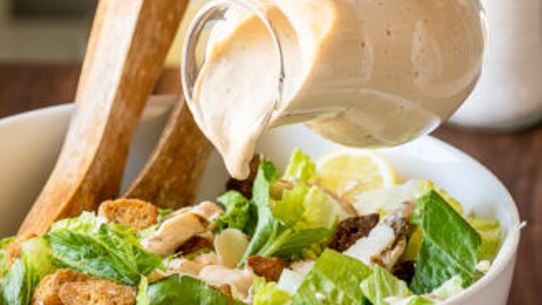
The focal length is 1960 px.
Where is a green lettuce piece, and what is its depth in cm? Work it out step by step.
Pixel: (103, 254)
Edges: (48, 242), (161, 264)
Apparent span = √((161 - 48)² + (264 - 242)²) = 115 px
Real span ≈ 5.2 cm
Depth = focal length · real span / apparent span = 1960 · 5.2 / 115 = 88.6 cm
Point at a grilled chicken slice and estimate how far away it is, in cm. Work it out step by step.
Pixel: (181, 227)
Edges: (145, 249), (217, 206)
Apparent span = √((217 - 145)² + (249 - 206)²) = 84 px
Real span ≈ 3.9 cm
Depth = focal length · real span / apparent span = 1960 · 3.9 / 84 = 91.0 cm
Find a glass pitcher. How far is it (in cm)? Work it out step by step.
Pixel: (335, 43)
Edges: (186, 90), (478, 0)
Apparent span = √((478 - 186)² + (90 - 0)²) = 306 px
Real span ≈ 12.8 cm
Depth = focal length · real span / apparent span = 1960 · 12.8 / 306 = 82.0 cm
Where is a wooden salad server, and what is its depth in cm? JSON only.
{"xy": [125, 53], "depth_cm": 100.1}
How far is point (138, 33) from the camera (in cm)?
100.8
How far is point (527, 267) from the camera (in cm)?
103.4
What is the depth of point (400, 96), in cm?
82.2
